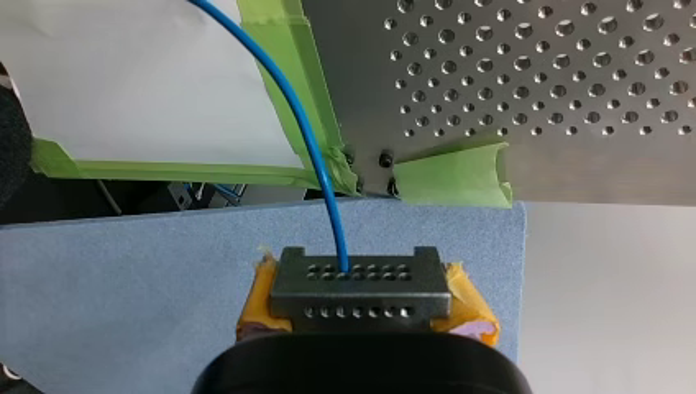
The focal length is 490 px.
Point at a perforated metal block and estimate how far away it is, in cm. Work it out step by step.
Position in the image: (384, 297)
Opposite edges: (273, 289), (447, 289)
Apparent size = 447 - 273 = 174 px
True size: about 3.9 cm
Depth = focal length * true size / apparent size = 490 * 3.9 / 174 = 11.0 cm
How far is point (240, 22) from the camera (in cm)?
29.8
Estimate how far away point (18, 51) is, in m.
0.388
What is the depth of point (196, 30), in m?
0.313
